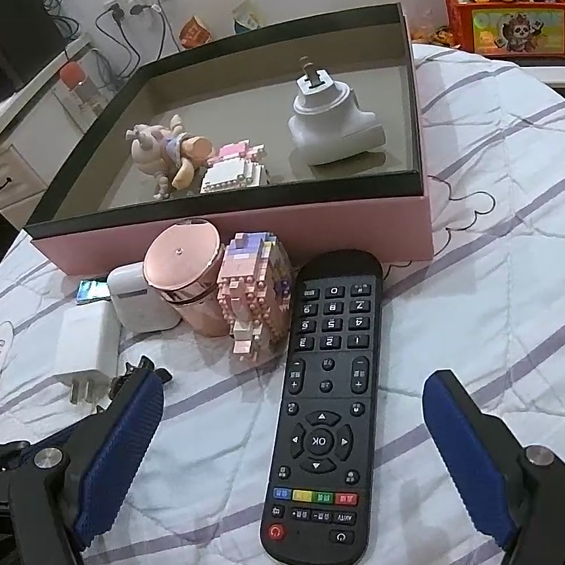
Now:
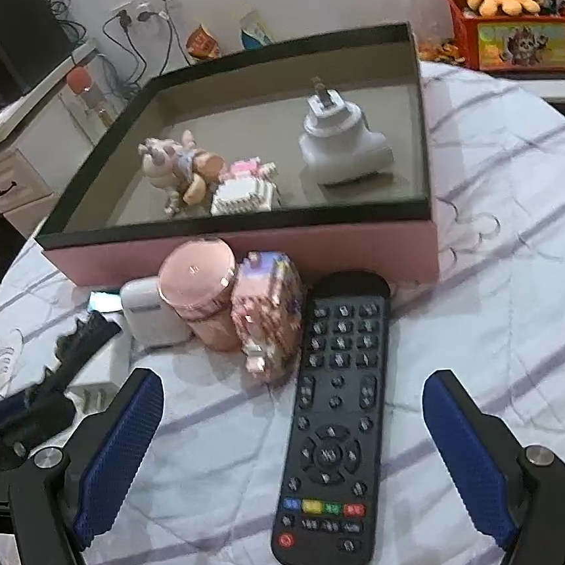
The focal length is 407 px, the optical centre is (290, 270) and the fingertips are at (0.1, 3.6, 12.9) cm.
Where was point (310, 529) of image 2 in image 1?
[300, 519]
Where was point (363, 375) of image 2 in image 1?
[355, 357]
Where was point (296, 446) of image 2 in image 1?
[286, 433]
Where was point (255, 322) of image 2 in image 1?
[241, 303]
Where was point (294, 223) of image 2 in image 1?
[282, 202]
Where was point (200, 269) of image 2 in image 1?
[186, 252]
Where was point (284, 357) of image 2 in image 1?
[272, 339]
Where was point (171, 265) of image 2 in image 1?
[157, 249]
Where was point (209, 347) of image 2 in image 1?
[198, 333]
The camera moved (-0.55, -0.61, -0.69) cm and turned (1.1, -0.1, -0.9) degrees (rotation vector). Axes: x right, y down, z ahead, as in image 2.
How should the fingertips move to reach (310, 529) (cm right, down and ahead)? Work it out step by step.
In image 1: (300, 519)
Lens distortion: too large to triangulate
Depth ~ 14.6 cm
Right of the camera ~ 0.8 cm
Down from the camera ~ 10.9 cm
From the fingertips = (right, down, depth) - fingertips = (0.8, 10.9, 14.6) - (0.1, 3.6, 12.9) = (0.7, 7.3, 1.7) cm
Between the fingers? no
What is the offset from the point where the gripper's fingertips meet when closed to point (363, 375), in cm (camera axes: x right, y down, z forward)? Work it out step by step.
In image 1: (355, 357)
Lens distortion: small
Corrected for the turn = (355, 357) rotated by (-1.1, 0.1, 0.9) degrees = (355, 366)
Parallax in y = 366 - 375 = -9 px, too small to triangulate
Depth ~ 18.1 cm
Right of the camera ~ 3.4 cm
Down from the camera ~ 4.8 cm
From the fingertips = (right, down, depth) - fingertips = (3.4, 4.8, 18.1) - (0.1, 3.6, 12.9) = (3.3, 1.2, 5.2) cm
Between the fingers? no
